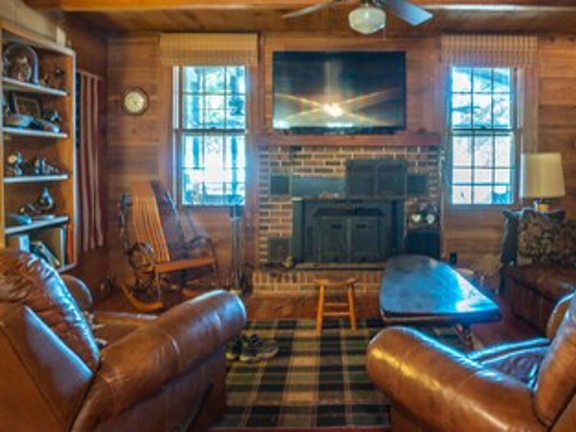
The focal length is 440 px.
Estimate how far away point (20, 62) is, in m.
2.98
